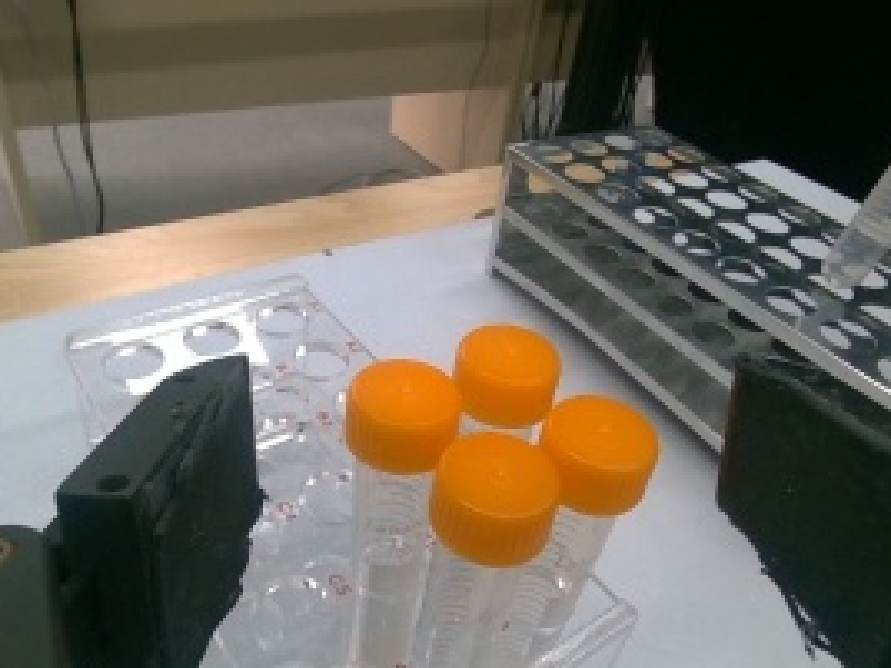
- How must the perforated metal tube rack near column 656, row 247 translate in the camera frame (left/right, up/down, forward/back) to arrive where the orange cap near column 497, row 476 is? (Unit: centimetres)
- Left 8.5 cm; down 7.3 cm; back 17.8 cm.
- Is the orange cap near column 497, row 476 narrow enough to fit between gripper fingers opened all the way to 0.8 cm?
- No.
